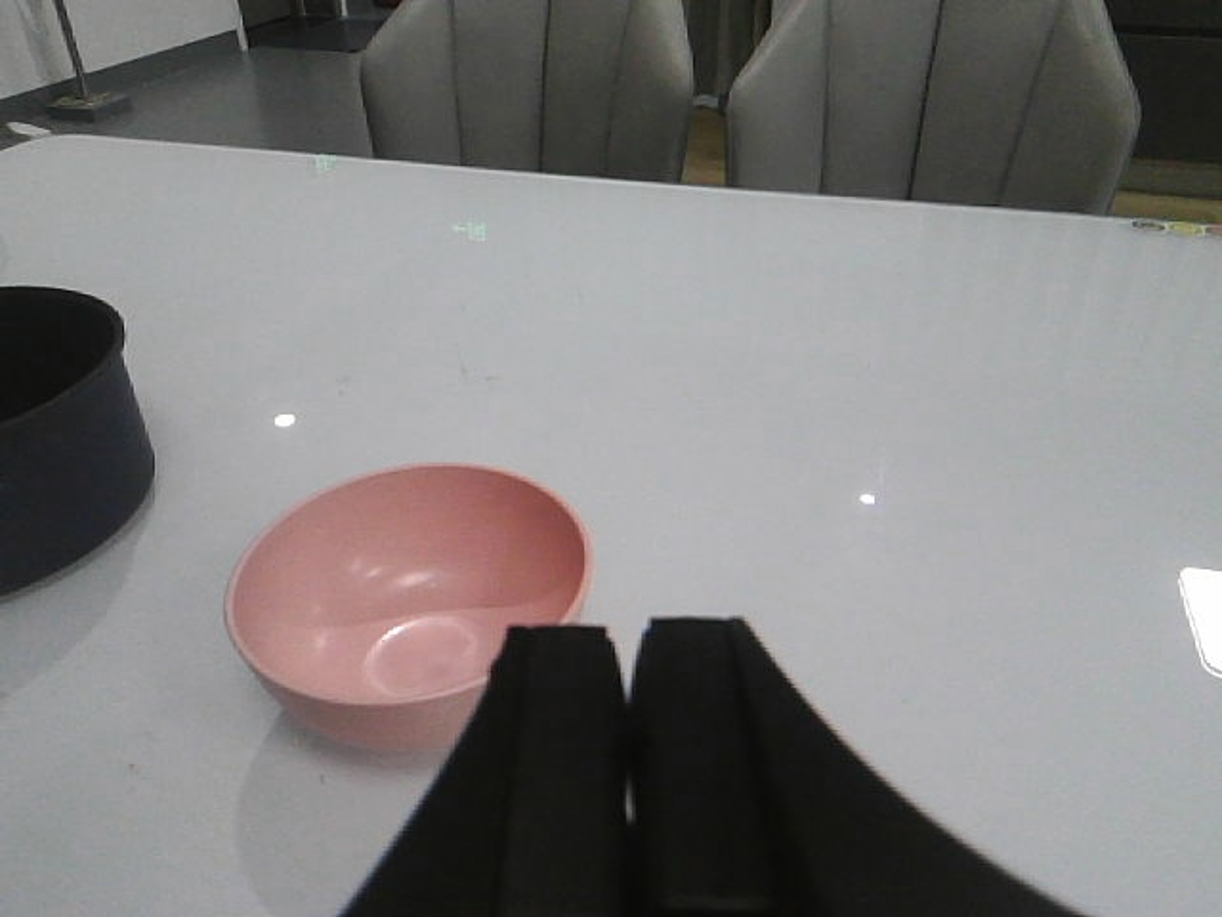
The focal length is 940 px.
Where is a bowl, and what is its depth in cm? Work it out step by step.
Position in the image: (371, 606)
Edge pixels: (285, 707), (519, 476)
Span in pixels = sqrt((519 - 285)^2 + (707 - 476)^2) = 329 px
Real span: about 13.4 cm
Depth = focal length * real span / span in pixels = 940 * 13.4 / 329 = 38.3 cm
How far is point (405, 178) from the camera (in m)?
0.923
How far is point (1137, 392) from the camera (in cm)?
57.4
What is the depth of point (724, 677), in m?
0.103
